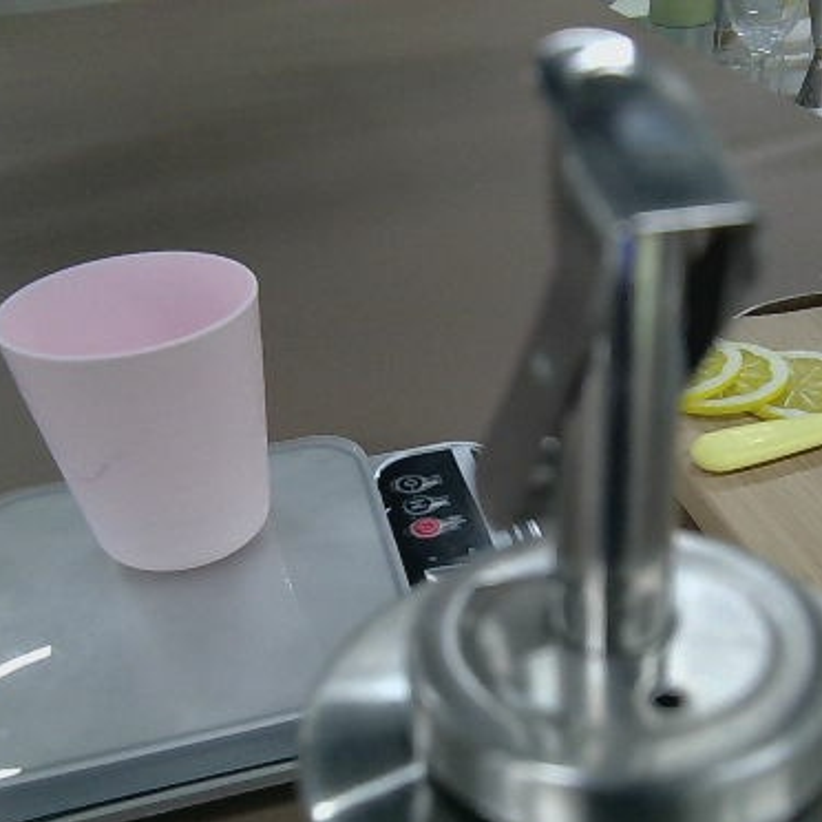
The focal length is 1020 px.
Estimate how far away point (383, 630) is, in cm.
14.0
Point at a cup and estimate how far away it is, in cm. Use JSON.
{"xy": [144, 454], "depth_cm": 29.4}
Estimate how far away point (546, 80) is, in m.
0.11
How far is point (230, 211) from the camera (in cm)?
69.0
